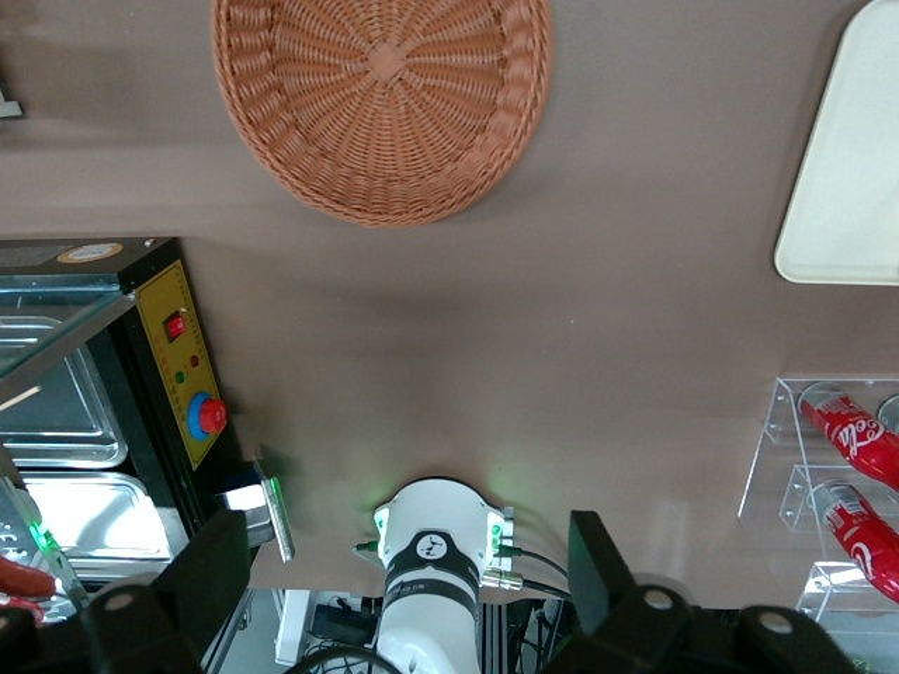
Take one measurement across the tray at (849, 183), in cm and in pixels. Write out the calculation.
Real size ≈ 23.3 cm
Opposite edges: (836, 54), (836, 284)
Size in pixels = 284 - 54 = 230 px
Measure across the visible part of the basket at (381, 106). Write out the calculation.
Real size ≈ 28.4 cm
Opposite edges: (229, 113), (541, 113)
Size in pixels = 541 - 229 = 312 px
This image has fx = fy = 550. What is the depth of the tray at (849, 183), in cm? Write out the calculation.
Depth = focal length · real size / size in pixels = 550 · 23.3 / 230 = 55.7 cm
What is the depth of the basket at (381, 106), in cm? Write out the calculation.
Depth = focal length · real size / size in pixels = 550 · 28.4 / 312 = 50.1 cm
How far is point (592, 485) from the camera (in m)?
0.760
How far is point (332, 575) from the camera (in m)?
0.886
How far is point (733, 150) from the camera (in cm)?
53.9
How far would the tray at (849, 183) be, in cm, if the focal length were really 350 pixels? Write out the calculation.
Depth = focal length · real size / size in pixels = 350 · 23.3 / 230 = 35.5 cm
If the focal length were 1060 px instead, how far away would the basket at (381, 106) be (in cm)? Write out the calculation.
Depth = focal length · real size / size in pixels = 1060 · 28.4 / 312 = 96.5 cm
